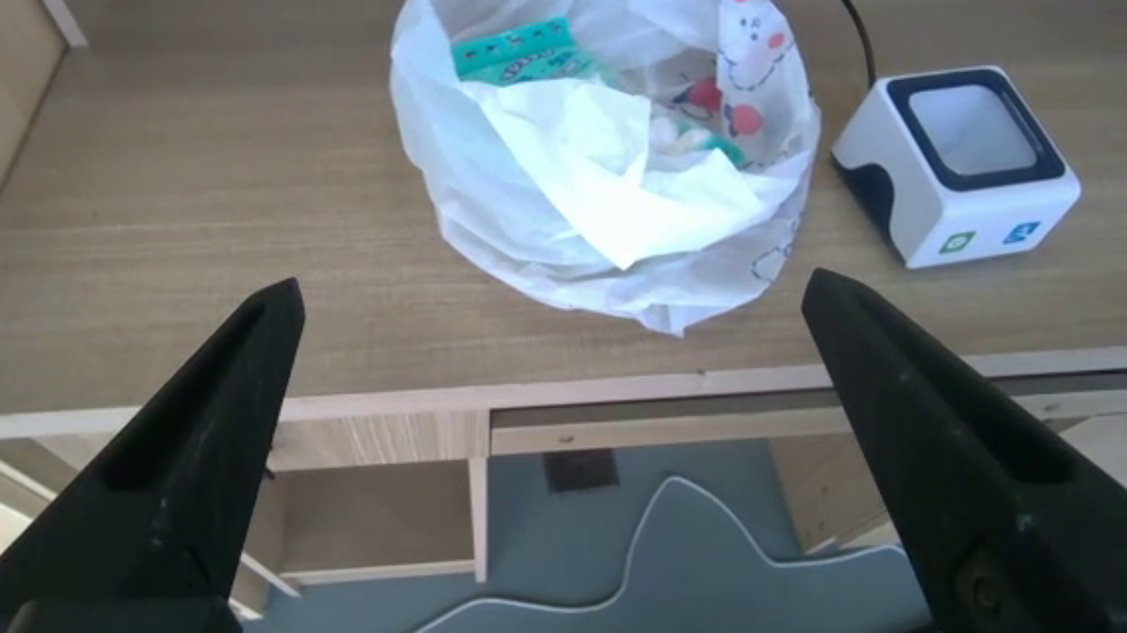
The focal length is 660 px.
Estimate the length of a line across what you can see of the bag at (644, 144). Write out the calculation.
Physical span ≈ 25.8 cm
Edges: (403, 144), (817, 144)
Span in pixels = 817 - 403 = 414 px
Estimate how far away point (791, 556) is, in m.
1.025
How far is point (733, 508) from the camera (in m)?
1.057
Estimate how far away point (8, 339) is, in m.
0.369
